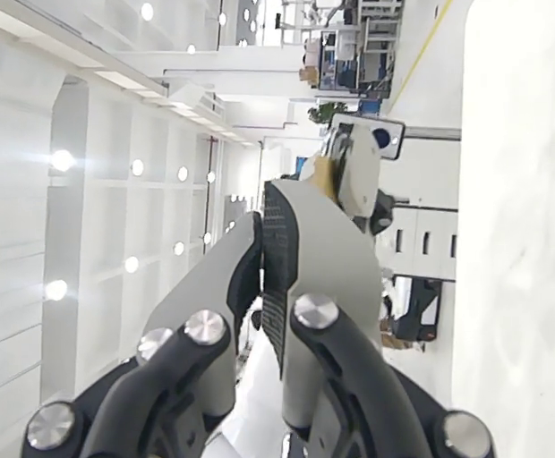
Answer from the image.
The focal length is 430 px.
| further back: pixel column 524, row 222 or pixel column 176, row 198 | pixel column 176, row 198 |
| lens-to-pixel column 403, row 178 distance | 2.16 m |
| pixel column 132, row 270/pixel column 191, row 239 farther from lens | pixel column 191, row 239 |
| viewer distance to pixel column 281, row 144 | 6.97 m |
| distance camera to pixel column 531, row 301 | 0.41 m |
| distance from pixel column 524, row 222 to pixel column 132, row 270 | 5.77 m |
